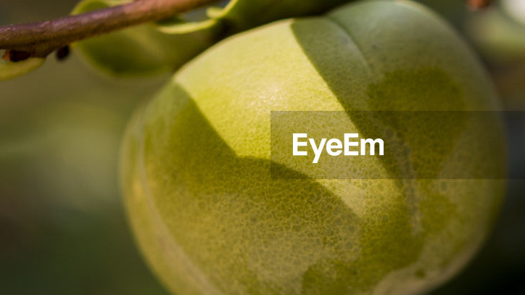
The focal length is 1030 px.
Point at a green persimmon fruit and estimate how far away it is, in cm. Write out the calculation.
Pixel: (296, 209)
Opposite edges: (138, 238), (497, 101)
Size in the image = √((497 − 138)² + (238 − 101)²) = 384 px
Physical size ≈ 6.1 cm
Depth = focal length × physical size ÷ size in the image = 1030 × 6.1 ÷ 384 = 16.4 cm
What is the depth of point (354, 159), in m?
0.159
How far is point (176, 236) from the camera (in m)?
0.167
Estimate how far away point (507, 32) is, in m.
0.256
